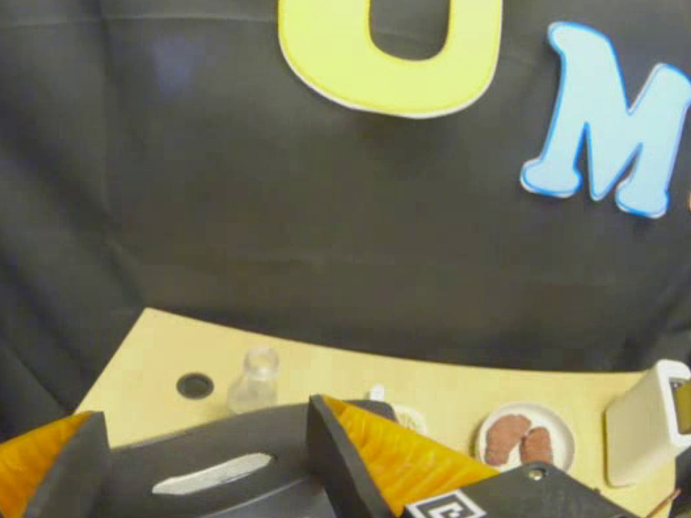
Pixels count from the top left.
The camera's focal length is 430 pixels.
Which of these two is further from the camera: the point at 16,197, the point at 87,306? the point at 87,306
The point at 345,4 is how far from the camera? 0.446 m
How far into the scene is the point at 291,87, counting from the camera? 0.504 m
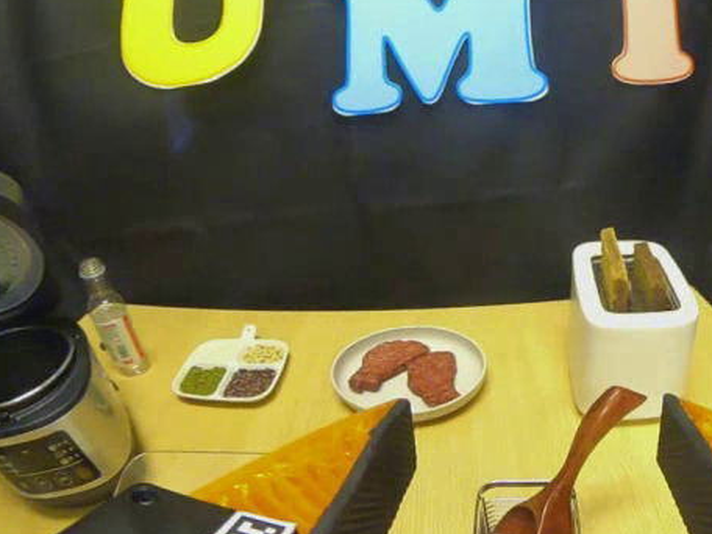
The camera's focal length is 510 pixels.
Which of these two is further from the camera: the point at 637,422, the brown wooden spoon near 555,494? the point at 637,422
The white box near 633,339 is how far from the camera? 0.412 m
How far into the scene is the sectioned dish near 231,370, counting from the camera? 0.692 m
